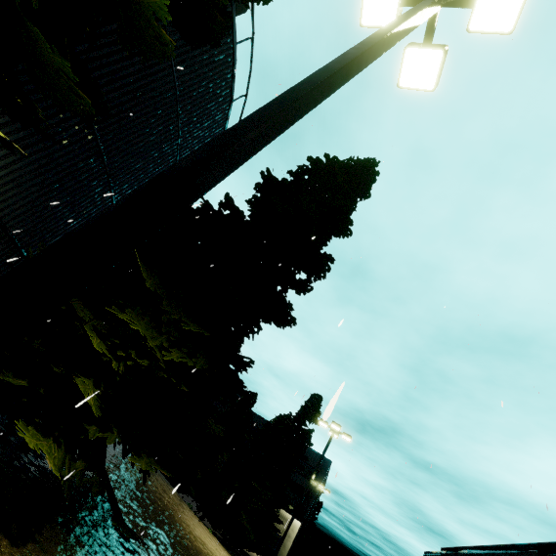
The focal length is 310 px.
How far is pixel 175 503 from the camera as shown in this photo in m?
18.3

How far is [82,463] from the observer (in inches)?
250

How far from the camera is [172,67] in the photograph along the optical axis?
960 cm

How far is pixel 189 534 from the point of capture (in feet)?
47.4

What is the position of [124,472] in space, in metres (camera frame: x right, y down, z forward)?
(-6.96, 8.85, 13.97)

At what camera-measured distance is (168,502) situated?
16.6 metres

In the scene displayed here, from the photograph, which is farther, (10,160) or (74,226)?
(74,226)

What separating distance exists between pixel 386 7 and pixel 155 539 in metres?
15.1

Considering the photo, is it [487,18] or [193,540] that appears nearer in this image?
[487,18]

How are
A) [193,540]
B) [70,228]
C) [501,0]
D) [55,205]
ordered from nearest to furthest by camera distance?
[501,0], [55,205], [70,228], [193,540]

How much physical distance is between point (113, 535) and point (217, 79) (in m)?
14.3

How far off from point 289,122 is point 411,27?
3.18m

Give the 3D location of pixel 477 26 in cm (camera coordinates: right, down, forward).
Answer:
(311, -390, 499)

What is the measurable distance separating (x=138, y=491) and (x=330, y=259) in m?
12.9

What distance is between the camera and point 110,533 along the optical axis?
776 cm

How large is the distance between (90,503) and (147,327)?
5.19 metres

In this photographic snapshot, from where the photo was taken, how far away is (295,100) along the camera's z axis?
248cm

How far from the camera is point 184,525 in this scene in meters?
15.3

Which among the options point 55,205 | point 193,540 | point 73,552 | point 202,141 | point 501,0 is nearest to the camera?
point 501,0

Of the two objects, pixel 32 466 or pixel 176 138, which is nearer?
pixel 32 466

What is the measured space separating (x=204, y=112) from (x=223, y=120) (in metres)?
1.67

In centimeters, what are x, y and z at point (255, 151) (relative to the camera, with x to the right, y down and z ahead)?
(-16, -90, 227)

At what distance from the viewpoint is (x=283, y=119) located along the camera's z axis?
2435mm
